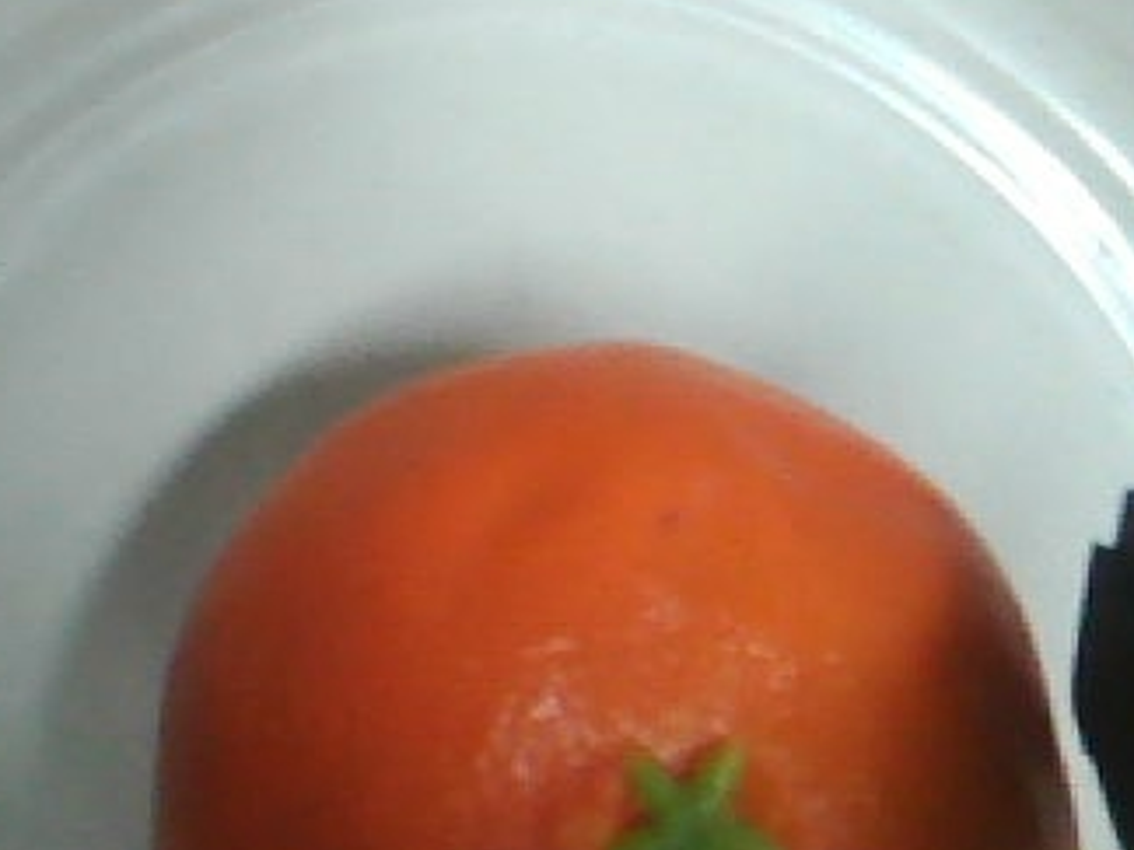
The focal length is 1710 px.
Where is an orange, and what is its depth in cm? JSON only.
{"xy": [621, 764], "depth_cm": 10.8}
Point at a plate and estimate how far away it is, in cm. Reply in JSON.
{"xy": [442, 43], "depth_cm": 17.5}
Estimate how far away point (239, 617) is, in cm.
12.2
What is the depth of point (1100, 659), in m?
0.103
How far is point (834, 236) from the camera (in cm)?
18.7
